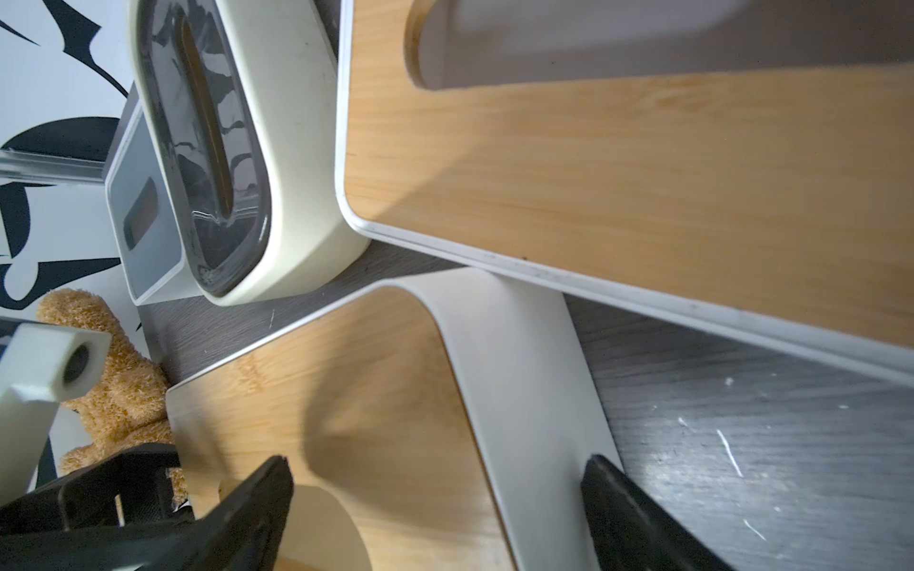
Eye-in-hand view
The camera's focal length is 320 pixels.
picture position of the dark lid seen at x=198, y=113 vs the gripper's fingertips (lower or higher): Higher.
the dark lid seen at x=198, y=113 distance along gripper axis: 12.9 centimetres.
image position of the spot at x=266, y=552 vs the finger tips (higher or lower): Lower.
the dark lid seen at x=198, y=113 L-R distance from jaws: 13.2 centimetres left.
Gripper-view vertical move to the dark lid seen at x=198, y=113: Up.
